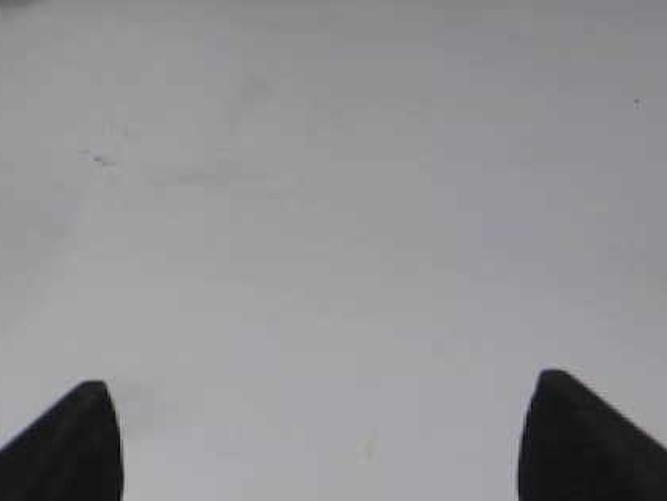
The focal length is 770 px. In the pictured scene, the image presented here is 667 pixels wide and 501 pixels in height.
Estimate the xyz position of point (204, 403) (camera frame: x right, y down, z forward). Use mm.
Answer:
(-58, 69, 348)

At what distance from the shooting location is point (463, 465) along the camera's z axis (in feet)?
1.092

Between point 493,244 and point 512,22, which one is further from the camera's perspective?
point 512,22

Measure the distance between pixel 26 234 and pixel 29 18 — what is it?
0.634ft

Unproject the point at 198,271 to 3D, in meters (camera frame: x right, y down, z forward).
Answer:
(-0.069, 0.011, 0.395)

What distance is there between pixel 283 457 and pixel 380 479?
0.139ft

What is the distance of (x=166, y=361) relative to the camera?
0.362 metres

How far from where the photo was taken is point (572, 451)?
10.1 centimetres

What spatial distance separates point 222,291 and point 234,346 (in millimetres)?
34

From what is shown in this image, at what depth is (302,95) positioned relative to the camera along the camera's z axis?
0.484 meters

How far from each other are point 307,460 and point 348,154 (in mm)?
191

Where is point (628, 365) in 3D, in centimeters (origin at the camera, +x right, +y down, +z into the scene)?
(13.9, 5.5, 36.7)

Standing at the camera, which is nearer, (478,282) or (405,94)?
(478,282)

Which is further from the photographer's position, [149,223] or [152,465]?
[149,223]

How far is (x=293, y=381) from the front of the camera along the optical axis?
0.356 meters

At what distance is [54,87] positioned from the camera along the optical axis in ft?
1.580

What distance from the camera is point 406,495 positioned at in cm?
32.3

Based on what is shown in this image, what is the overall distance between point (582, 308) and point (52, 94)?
13.09 inches

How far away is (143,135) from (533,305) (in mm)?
242

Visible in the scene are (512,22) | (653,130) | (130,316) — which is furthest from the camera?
(512,22)

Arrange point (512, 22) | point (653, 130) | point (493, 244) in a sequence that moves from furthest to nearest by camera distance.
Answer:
point (512, 22)
point (653, 130)
point (493, 244)

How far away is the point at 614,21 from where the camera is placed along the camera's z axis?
0.542 m

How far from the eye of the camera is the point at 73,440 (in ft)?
0.318
